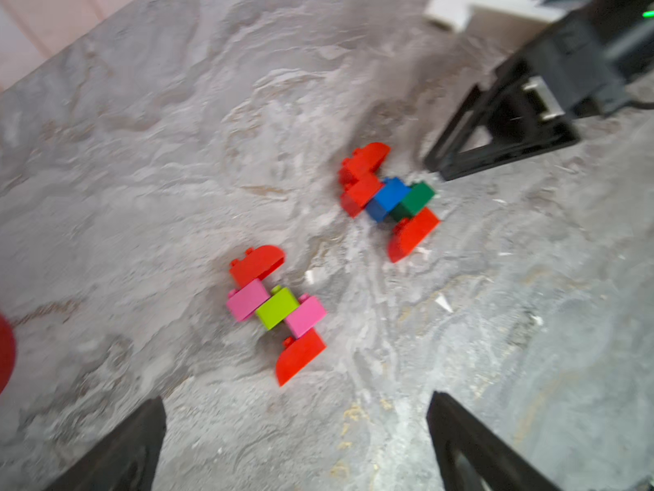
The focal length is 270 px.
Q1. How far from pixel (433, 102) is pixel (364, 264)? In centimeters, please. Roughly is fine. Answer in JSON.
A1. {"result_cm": 20}

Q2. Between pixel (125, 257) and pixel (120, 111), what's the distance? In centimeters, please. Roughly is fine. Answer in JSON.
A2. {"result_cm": 16}

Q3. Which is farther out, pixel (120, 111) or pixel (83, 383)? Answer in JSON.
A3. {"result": "pixel (120, 111)"}

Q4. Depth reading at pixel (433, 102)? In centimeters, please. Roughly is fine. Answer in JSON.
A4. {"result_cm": 34}

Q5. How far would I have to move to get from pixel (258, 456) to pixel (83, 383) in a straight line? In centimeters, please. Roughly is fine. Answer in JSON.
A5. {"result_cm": 16}

